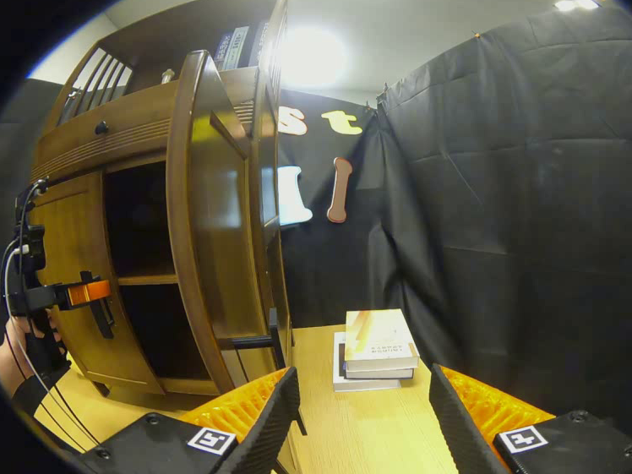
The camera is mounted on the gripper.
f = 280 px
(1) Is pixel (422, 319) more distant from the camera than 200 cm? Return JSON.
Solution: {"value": false}
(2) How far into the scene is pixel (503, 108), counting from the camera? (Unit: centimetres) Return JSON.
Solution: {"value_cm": 55.1}
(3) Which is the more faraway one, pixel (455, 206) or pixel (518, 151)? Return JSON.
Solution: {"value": "pixel (455, 206)"}
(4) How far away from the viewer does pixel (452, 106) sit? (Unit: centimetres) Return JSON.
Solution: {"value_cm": 77.4}
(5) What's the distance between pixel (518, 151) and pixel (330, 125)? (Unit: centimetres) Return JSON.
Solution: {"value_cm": 95.0}
